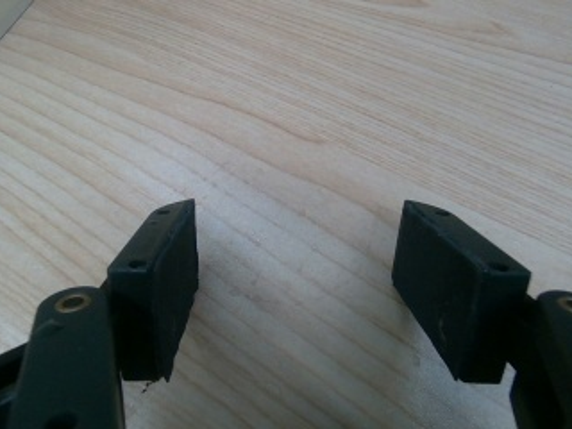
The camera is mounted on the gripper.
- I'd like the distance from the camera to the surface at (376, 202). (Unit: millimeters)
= 124
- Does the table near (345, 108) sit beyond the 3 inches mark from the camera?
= yes
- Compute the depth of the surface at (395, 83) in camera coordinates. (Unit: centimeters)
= 15
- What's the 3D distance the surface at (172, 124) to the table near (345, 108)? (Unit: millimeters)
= 63
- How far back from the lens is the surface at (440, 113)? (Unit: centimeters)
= 14
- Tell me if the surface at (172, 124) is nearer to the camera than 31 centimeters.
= yes
